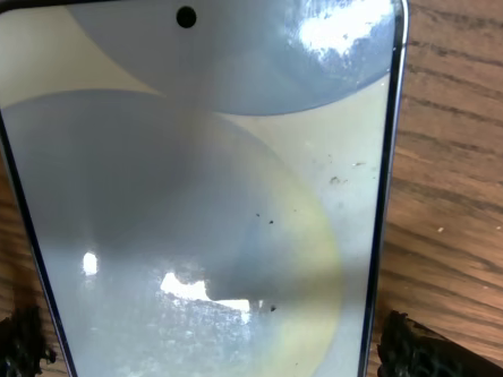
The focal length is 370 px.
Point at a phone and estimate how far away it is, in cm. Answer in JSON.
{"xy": [201, 193], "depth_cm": 7.7}
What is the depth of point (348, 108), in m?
0.072
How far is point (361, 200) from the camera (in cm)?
8.0
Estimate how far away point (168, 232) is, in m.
0.081
